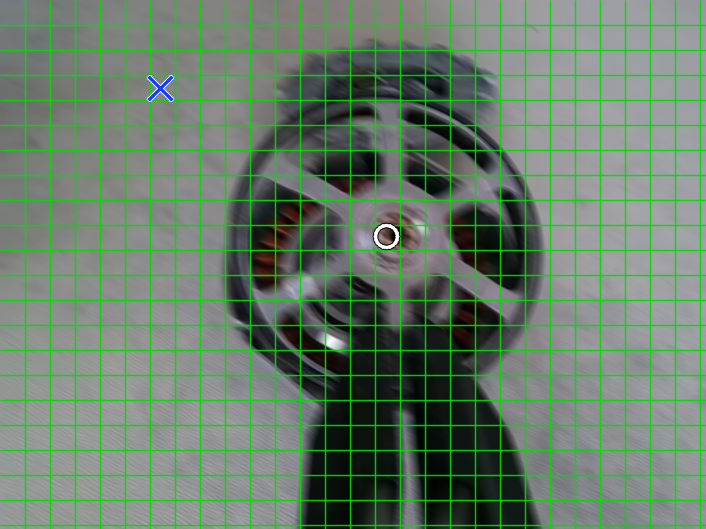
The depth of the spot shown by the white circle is 10.1 centimetres.
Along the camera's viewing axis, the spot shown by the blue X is 20.9 centimetres out.
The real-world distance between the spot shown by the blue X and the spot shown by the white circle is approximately 16.7 centimetres.
